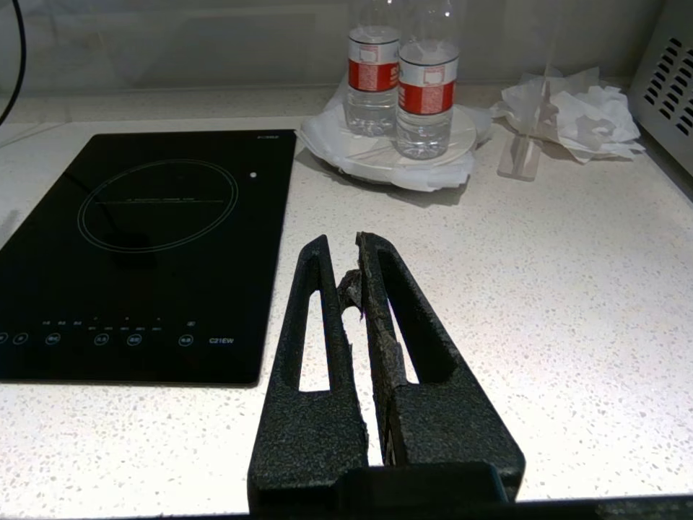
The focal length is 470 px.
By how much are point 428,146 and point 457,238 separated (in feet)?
0.412

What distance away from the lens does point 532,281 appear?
457 mm

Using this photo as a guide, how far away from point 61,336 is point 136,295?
0.073 meters

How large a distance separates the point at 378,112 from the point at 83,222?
0.380m

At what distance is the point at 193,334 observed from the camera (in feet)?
1.314

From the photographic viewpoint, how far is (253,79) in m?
0.698

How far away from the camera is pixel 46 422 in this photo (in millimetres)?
343

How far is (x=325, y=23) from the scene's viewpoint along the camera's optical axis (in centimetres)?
64.3

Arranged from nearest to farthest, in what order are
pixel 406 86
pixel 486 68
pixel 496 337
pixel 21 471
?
pixel 21 471 → pixel 496 337 → pixel 406 86 → pixel 486 68

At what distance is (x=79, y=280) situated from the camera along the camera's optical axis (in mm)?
451

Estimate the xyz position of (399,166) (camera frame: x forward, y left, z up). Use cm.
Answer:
(55.0, -6.1, 10.9)

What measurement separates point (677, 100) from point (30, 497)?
2.477ft

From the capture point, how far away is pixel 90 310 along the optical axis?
16.61 inches

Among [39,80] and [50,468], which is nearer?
[50,468]

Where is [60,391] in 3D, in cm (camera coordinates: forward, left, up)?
(36.2, 23.4, -10.8)

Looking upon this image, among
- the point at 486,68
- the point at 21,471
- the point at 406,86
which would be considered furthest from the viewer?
the point at 486,68

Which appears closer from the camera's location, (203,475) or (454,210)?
(203,475)

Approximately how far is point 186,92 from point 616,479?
0.706 metres

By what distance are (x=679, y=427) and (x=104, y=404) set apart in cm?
43.4

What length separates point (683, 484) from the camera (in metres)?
0.319

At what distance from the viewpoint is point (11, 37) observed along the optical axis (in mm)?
646

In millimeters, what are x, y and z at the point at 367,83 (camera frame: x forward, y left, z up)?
(567, -24, 214)

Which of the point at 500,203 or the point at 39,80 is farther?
the point at 39,80
